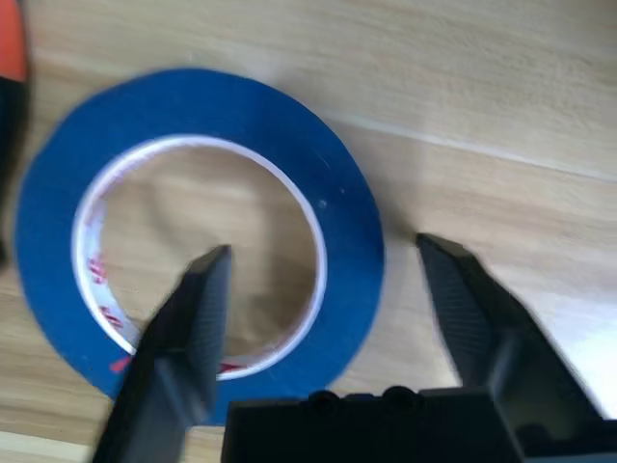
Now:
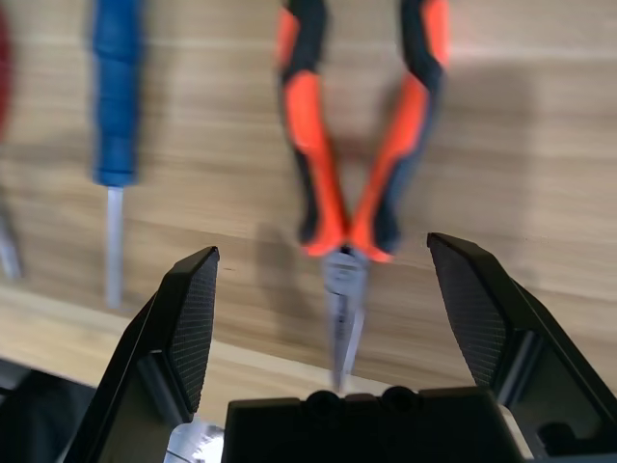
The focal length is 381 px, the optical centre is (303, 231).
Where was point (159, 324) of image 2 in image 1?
on the gripper
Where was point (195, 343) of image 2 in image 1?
on the gripper
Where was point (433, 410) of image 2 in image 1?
on the gripper
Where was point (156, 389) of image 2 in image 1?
on the gripper
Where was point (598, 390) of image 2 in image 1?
on the gripper
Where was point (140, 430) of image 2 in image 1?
on the gripper
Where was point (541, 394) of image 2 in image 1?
on the gripper
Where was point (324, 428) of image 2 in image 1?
on the gripper
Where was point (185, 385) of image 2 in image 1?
on the gripper
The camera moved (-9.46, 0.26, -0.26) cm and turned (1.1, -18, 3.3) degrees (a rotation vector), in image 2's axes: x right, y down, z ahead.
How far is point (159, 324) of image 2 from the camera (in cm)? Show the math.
Same point in image 1: it moves with the camera, so can't triangulate
Estimated depth ≈ 8.6 cm
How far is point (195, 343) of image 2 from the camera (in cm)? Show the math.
Same point in image 1: it moves with the camera, so can't triangulate
Estimated depth ≈ 9.9 cm
